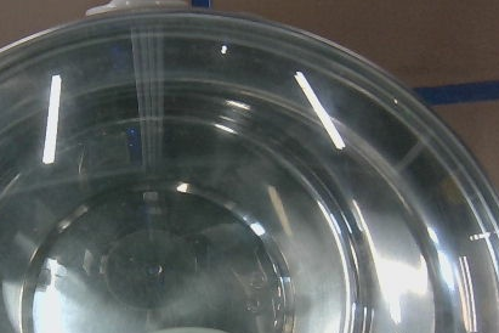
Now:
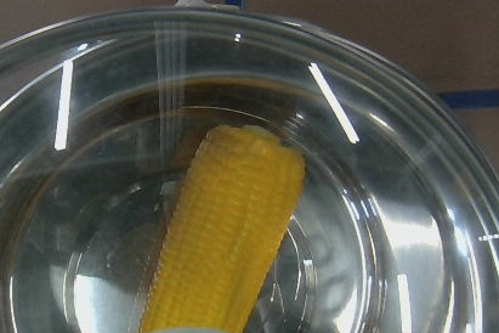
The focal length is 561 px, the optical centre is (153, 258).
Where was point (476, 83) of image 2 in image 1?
[475, 74]
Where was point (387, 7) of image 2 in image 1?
out of view
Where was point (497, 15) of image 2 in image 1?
out of view
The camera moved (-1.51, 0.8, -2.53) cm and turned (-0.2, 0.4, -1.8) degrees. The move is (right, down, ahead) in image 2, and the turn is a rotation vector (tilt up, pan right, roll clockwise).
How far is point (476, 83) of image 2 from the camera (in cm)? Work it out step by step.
Match in image 1: (475, 74)
Lens distortion: small
Corrected for the turn = (475, 74) rotated by (0.2, -0.4, 1.8) degrees = (476, 83)
Shift in x = 476 − 476 = 0 px, too small to triangulate
Depth ≈ 32.7 cm
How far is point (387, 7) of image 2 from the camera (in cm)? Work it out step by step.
Match in image 1: out of view, so can't triangulate
Depth ≈ 31.6 cm
